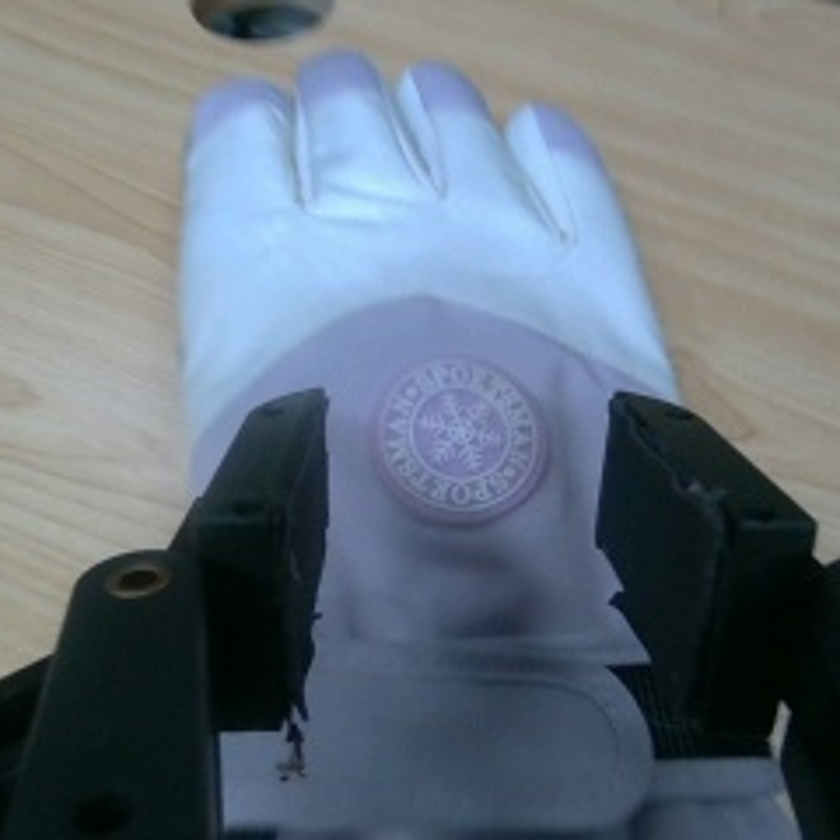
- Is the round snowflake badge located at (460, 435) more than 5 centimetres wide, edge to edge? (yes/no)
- No
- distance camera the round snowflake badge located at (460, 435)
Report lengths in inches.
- 5.1 inches
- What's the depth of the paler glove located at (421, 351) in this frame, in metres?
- 0.137 metres
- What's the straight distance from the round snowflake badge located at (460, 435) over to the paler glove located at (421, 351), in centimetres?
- 1.8 centimetres
